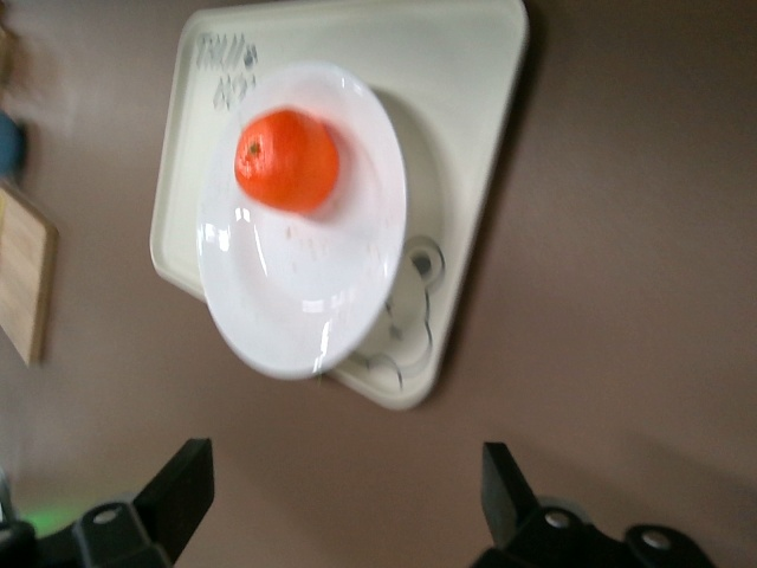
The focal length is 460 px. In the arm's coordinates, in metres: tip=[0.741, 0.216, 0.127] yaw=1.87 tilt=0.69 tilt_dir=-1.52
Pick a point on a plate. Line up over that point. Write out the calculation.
Plate: at (306, 297)
Going straight down, the gripper lands at: (498, 394)
Gap right in the picture ~ -0.147 m
Gap up in the picture ~ 0.058 m
Picture right, in the arm's axes = (cos(yaw), sin(yaw)) = (cos(1.87), sin(1.87)) = (-0.295, 0.956)
Picture up, in the arm's axes = (-sin(yaw), cos(yaw)) = (-0.956, -0.295)
Move = gap right * picture right + gap up * picture up = -0.147 * (-0.295, 0.956) + 0.058 * (-0.956, -0.295) = (-0.012, -0.158) m
Target = tip + move = (0.741, 0.216) + (-0.012, -0.158) = (0.729, 0.058) m
Distance to move = sqrt((-0.012)**2 + (-0.158)**2) = 0.158 m
Lined up before the move (within 0.02 m)? 0.158 >= 0.02, so no
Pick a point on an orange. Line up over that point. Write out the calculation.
Orange: at (288, 159)
Going straight down, the gripper lands at: (498, 394)
Gap right in the picture ~ -0.115 m
Gap up in the picture ~ 0.147 m
Picture right, in the arm's axes = (cos(yaw), sin(yaw)) = (cos(1.87), sin(1.87)) = (-0.295, 0.956)
Picture up, in the arm's axes = (-sin(yaw), cos(yaw)) = (-0.956, -0.295)
Move = gap right * picture right + gap up * picture up = -0.115 * (-0.295, 0.956) + 0.147 * (-0.956, -0.295) = (-0.107, -0.153) m
Target = tip + move = (0.741, 0.216) + (-0.107, -0.153) = (0.634, 0.063) m
Distance to move = sqrt((-0.107)**2 + (-0.153)**2) = 0.187 m
Lined up before the move (within 0.02 m)? 0.187 >= 0.02, so no
